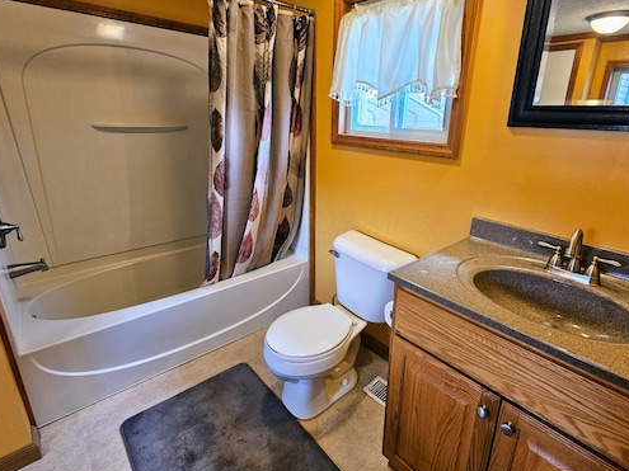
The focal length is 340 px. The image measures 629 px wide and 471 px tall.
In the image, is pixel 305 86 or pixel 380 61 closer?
pixel 380 61

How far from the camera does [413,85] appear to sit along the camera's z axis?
1363mm

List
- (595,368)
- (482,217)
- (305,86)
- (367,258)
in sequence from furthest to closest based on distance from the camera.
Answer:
(305,86)
(367,258)
(482,217)
(595,368)

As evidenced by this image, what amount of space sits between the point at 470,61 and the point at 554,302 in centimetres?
92

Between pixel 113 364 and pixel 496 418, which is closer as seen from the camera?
pixel 496 418

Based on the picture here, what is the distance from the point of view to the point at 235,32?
1606mm

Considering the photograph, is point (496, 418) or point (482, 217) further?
point (482, 217)

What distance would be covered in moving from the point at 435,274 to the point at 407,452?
65 centimetres

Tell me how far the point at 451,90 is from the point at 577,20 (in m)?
0.42

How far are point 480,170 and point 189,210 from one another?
205 centimetres

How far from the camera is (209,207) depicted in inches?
74.1

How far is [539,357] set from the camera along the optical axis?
74cm

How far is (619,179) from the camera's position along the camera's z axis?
3.07ft

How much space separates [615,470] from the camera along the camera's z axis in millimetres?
672

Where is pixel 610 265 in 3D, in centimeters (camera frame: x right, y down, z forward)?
(95, 10, 99)

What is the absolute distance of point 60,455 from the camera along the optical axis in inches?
59.7

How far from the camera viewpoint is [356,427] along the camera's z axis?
5.12 feet

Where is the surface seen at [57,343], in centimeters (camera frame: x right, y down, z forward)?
(-106, 44, 155)

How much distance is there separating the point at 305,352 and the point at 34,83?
78.5 inches

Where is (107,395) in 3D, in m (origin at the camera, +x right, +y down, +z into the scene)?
(-0.97, 0.76, 1.76)

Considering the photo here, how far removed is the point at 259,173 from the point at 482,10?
50.5 inches

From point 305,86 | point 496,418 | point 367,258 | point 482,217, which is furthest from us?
point 305,86

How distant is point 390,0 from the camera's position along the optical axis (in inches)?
56.4
